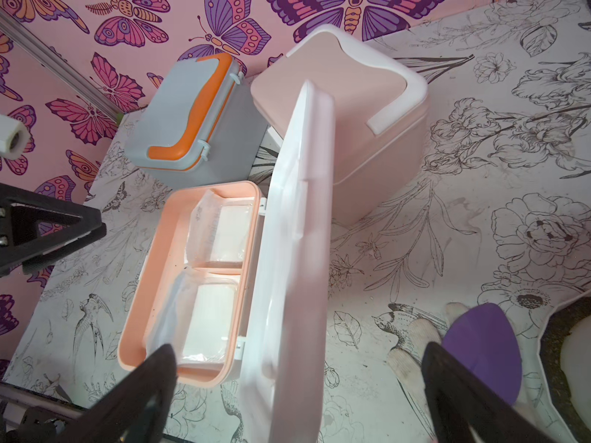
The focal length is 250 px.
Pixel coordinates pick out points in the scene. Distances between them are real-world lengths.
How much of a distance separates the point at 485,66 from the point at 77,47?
3.156 ft

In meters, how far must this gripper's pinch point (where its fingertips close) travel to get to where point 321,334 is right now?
0.019

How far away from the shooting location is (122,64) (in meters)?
0.696

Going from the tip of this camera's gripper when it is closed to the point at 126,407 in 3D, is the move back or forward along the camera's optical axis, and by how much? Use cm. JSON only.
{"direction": "back", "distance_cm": 2.5}

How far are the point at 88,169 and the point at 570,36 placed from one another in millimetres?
1148

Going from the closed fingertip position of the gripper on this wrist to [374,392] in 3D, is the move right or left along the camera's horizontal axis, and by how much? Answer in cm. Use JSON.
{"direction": "right", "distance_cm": 9.4}

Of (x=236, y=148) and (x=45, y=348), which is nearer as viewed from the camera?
(x=236, y=148)

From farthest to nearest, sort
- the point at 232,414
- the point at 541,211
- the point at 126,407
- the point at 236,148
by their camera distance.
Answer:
the point at 236,148, the point at 232,414, the point at 541,211, the point at 126,407

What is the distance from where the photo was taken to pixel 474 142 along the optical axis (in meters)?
0.372

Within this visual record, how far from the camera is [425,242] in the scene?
34.4 centimetres

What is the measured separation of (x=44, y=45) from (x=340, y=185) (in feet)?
3.000

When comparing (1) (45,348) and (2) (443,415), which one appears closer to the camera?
(2) (443,415)

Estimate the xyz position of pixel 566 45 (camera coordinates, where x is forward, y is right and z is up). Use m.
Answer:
(0.377, 0.418, 0.254)

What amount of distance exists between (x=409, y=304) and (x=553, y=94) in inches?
13.98

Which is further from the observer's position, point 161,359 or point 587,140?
point 587,140

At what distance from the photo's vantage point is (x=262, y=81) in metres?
0.357

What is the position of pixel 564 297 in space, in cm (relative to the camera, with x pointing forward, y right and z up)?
(27.2, 29.5, -7.8)

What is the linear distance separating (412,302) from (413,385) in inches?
3.41

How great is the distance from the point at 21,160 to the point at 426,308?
3.110 feet

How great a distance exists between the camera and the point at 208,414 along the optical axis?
361 mm

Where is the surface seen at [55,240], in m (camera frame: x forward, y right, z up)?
(0.211, -0.201, -0.015)

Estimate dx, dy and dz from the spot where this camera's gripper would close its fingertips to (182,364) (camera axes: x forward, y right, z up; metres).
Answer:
(0.187, -0.128, -0.101)

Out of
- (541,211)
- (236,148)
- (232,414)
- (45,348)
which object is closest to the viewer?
(541,211)

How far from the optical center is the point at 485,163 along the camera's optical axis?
13.96 inches

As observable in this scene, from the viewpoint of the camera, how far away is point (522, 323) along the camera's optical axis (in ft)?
0.908

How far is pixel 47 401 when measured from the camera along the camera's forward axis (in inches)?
18.59

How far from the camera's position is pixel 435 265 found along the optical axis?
0.329 meters
